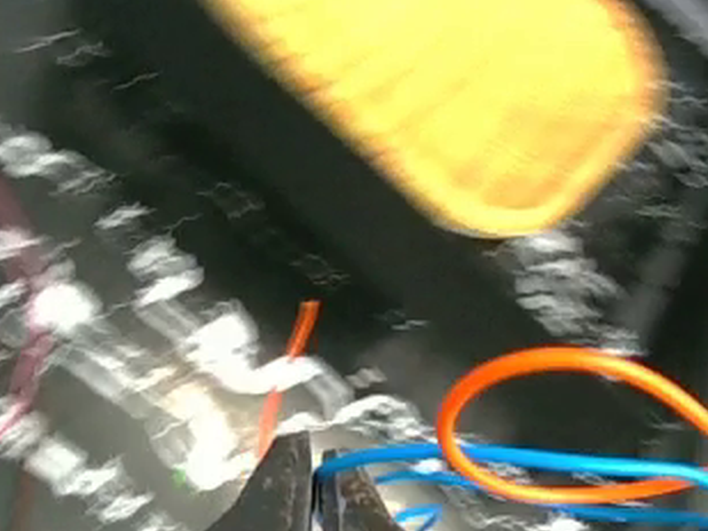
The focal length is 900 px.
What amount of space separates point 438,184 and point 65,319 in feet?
0.474

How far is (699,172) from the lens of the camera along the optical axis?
21.04 inches

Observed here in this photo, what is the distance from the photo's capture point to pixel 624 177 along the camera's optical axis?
49.9 centimetres

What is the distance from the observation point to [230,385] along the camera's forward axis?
0.332m

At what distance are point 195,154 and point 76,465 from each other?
0.459 feet

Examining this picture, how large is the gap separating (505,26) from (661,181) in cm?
14.8

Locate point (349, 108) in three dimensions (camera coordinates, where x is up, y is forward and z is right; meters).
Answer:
(0.057, 0.334, -0.002)

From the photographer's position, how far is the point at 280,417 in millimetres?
336

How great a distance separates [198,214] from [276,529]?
10.68 inches

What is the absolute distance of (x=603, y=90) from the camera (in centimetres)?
43.3

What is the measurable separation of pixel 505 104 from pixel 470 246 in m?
0.106

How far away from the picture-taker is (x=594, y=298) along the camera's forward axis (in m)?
0.446

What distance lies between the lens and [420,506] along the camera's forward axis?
34.7 cm

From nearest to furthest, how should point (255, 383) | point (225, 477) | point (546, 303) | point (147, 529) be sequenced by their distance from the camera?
point (147, 529) → point (225, 477) → point (255, 383) → point (546, 303)

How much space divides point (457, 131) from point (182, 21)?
0.120m

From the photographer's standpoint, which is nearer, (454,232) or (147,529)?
(147,529)

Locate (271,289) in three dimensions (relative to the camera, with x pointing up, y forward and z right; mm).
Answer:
(-10, 360, -33)

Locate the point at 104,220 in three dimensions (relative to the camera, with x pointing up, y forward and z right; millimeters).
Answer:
(16, 337, -94)

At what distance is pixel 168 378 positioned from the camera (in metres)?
0.322

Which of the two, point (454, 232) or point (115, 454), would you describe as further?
point (454, 232)

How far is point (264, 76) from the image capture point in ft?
1.047

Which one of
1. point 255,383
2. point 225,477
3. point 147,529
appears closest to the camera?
point 147,529

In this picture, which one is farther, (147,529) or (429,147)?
(429,147)
